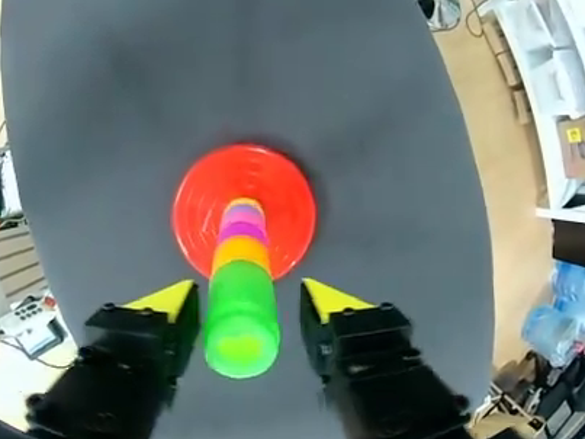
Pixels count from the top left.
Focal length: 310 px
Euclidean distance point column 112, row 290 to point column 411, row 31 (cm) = 56.7
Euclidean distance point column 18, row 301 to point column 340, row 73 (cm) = 72.0
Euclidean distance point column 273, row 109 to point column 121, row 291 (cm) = 31.8
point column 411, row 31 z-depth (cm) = 36.6
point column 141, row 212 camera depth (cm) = 35.7
